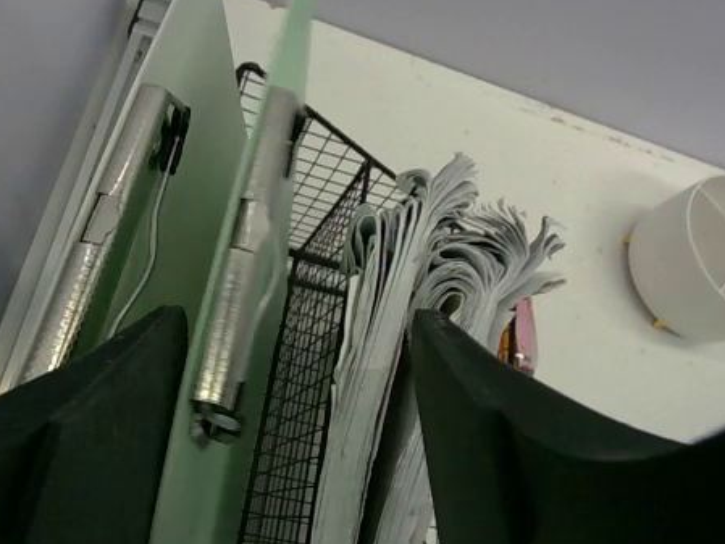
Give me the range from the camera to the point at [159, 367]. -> 123 mm
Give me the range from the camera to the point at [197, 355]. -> 127 mm
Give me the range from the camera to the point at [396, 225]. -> 234 mm
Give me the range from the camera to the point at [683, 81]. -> 642 mm
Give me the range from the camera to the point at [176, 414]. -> 126 mm
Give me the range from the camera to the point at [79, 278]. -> 143 mm
